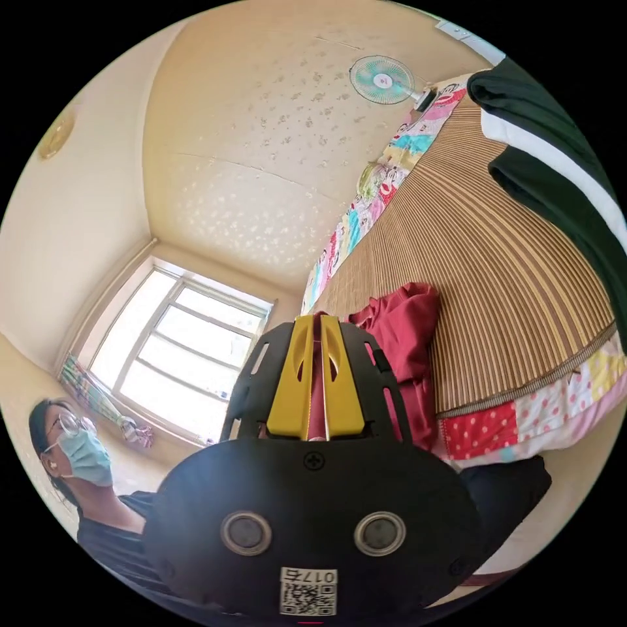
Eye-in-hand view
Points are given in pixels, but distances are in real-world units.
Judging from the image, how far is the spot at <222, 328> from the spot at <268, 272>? 3.1 feet.
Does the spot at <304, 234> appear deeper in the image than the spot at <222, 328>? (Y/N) N.
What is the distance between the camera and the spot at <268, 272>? 7.8 feet.
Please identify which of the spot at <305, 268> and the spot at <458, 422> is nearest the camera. The spot at <458, 422>.
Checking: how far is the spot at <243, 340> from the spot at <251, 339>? 0.4 feet.
